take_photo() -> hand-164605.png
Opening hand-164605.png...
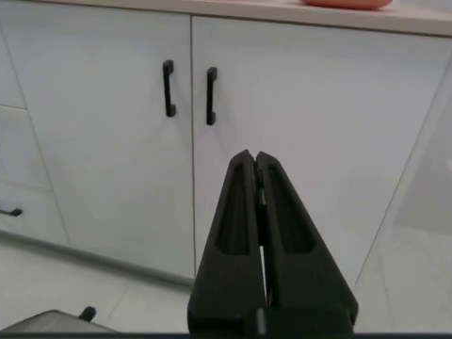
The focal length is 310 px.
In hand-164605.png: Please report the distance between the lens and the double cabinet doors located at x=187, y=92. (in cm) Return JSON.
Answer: {"result_cm": 56.3}
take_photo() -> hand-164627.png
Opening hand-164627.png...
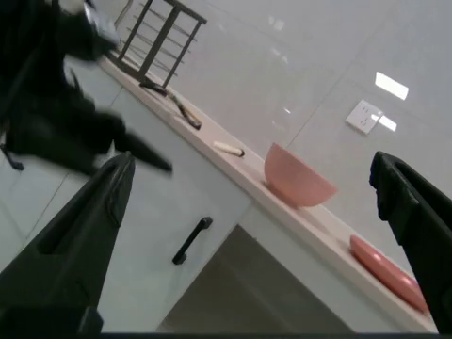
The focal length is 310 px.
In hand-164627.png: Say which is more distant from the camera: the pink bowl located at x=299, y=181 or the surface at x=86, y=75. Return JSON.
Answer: {"result": "surface at x=86, y=75"}
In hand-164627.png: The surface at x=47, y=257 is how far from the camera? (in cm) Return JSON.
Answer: {"result_cm": 7.3}
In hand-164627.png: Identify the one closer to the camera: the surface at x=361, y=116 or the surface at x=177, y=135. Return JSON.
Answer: {"result": "surface at x=177, y=135"}
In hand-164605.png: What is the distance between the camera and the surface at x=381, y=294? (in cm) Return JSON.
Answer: {"result_cm": 89.1}
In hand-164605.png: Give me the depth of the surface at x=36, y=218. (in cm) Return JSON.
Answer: {"result_cm": 92.6}
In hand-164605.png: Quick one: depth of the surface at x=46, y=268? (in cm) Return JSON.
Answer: {"result_cm": 95.0}
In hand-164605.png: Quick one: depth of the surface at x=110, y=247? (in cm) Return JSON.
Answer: {"result_cm": 91.9}
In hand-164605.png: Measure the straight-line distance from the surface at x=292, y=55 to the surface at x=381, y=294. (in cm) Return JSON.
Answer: {"result_cm": 77.8}
